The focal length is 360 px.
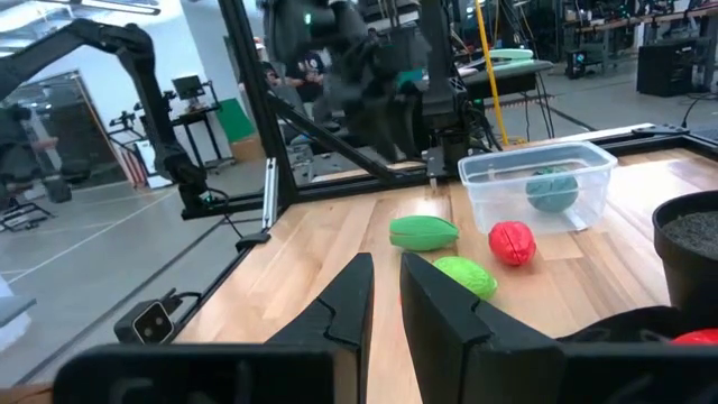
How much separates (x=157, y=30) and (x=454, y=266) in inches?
189.65

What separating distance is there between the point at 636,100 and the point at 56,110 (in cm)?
638.1

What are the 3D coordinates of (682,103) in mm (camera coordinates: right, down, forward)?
(2938, -905, 3250)

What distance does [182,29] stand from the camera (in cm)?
419.4

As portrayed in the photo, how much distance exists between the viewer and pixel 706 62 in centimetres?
344.4

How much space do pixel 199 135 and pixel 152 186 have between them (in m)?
1.120

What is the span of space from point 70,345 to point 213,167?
284.0 centimetres

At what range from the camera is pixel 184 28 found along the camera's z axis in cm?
419.9

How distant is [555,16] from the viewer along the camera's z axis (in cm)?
447.6

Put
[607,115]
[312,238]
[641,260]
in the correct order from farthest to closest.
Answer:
[607,115], [312,238], [641,260]

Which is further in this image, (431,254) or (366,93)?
(431,254)

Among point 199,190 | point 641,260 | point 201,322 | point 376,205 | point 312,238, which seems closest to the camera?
point 641,260

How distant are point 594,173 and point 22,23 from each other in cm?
565.3

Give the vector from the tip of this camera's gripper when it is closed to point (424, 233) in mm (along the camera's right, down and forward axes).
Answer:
(76, 19, 351)

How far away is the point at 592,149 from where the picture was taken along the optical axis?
0.445 meters

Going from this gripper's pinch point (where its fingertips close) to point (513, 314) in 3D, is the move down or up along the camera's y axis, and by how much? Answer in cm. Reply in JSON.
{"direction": "down", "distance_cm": 8.5}

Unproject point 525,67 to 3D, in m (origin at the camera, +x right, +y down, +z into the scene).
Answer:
(0.445, -0.358, 0.949)

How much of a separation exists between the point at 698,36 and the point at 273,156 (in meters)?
4.658

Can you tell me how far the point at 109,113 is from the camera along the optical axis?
438.6 cm

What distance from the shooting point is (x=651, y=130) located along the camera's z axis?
655 millimetres

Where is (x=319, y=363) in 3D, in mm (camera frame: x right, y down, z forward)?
(-4, 15, 35)

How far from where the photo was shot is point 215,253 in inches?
105.27

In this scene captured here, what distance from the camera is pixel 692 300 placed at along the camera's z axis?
23.6 cm

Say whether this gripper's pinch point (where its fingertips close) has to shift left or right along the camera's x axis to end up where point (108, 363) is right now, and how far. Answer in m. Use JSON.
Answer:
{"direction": "left", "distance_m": 0.034}

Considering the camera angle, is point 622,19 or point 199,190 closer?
point 199,190

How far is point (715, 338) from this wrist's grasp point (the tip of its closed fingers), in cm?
24.3
